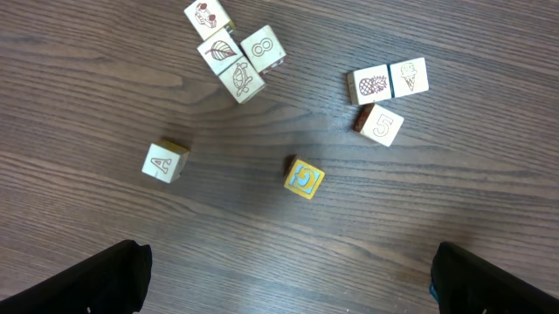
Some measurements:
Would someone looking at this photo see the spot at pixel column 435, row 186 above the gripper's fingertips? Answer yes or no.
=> Yes.
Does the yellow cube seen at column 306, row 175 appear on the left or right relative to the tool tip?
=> Right, that's it.
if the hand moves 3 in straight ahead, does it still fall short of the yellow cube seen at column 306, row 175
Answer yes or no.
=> Yes.
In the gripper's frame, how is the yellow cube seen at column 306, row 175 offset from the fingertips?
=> It's 0.9 in to the right, 2.3 in down and 6.3 in forward in the gripper's frame.
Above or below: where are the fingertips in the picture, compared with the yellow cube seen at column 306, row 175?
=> In the picture, the fingertips are below the yellow cube seen at column 306, row 175.
